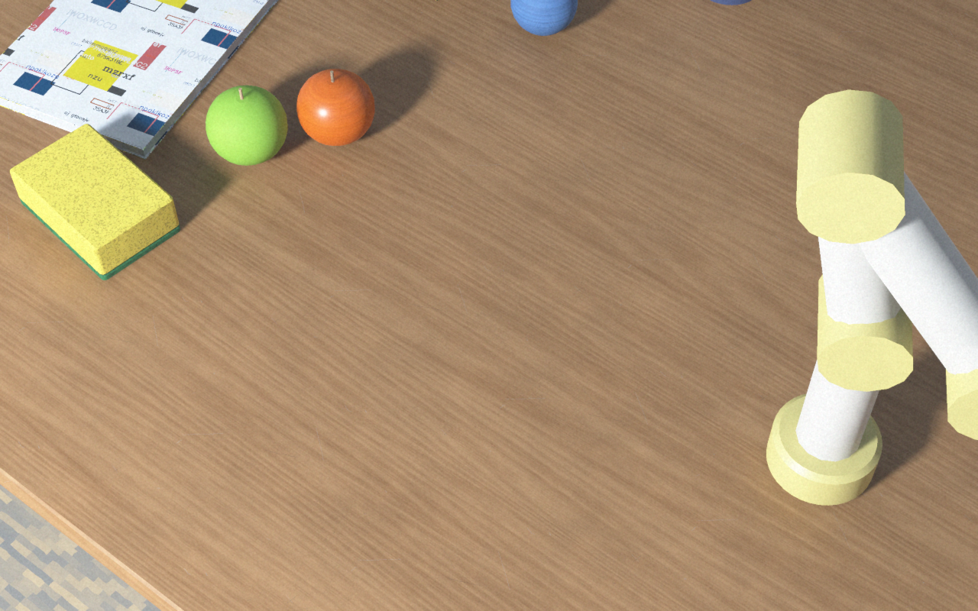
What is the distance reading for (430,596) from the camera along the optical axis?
95.7 centimetres

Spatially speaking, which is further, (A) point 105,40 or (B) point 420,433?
(A) point 105,40

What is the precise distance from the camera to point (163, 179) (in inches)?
46.35

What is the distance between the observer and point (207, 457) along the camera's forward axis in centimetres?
102.1

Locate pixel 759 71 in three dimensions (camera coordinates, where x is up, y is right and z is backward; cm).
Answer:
(19.6, 22.6, -125.1)

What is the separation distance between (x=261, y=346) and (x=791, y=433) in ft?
1.25

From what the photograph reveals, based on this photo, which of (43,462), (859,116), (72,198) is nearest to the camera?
(859,116)

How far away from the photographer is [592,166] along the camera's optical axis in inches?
46.68

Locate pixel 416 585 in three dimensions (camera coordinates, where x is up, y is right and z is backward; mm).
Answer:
(-181, -47, -962)

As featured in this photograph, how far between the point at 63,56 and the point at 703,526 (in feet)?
2.17

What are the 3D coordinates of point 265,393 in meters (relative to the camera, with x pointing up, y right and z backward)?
(-0.062, -0.158, -1.053)

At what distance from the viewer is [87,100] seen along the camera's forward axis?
3.983 ft

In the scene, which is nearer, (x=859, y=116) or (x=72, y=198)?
(x=859, y=116)

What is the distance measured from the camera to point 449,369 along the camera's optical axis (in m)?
1.07

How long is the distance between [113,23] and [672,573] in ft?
2.22

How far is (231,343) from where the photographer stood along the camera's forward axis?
108.0 centimetres

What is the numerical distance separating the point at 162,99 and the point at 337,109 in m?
0.16

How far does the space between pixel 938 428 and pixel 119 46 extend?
725 millimetres

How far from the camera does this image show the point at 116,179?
112.5 centimetres

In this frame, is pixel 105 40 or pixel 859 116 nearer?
pixel 859 116

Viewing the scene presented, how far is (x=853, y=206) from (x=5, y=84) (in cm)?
75.2

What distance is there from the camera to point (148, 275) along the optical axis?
1.12 metres

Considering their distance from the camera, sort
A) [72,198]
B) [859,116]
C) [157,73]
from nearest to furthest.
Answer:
[859,116]
[72,198]
[157,73]
